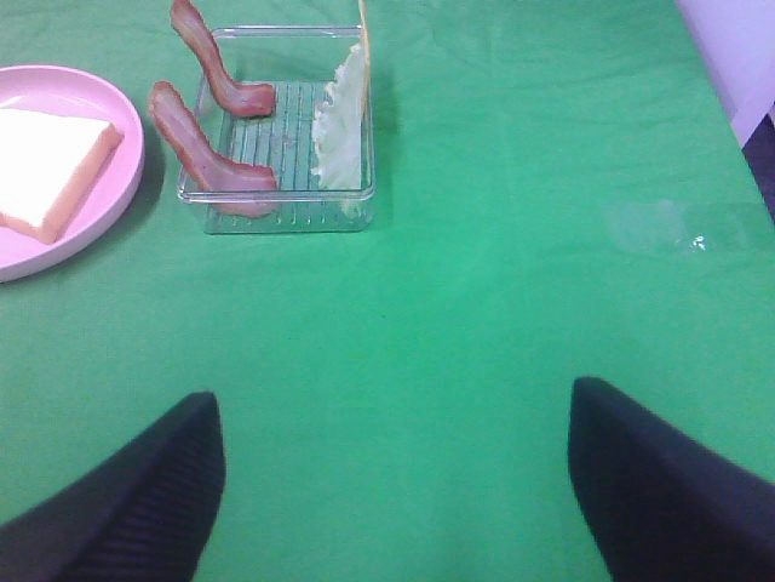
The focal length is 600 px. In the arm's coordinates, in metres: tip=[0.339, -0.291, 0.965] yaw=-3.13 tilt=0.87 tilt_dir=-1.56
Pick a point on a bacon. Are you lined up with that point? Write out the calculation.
Bacon: pixel (200, 150)
Spot straight below the gripper: (371, 539)
Gap right in the image ≈ -0.123 m
Gap up in the image ≈ 0.247 m
Image right, in the arm's axes = (cos(yaw), sin(yaw)) = (cos(-3.13), sin(-3.13)) = (-1.000, -0.012)
Image up, in the arm's axes = (-sin(yaw), cos(yaw)) = (0.012, -1.000)
Move = gap right × image right + gap up × image up = -0.123 × (-1.000, -0.012) + 0.247 × (0.012, -1.000) = (0.126, -0.246) m
New position = tip + move = (0.339, -0.291) + (0.126, -0.246) = (0.465, -0.537) m
Length of the move = √(0.126² + (-0.246)²) = 0.276 m
Lined up (within 0.02 m)? 0.276 ≥ 0.02, so no
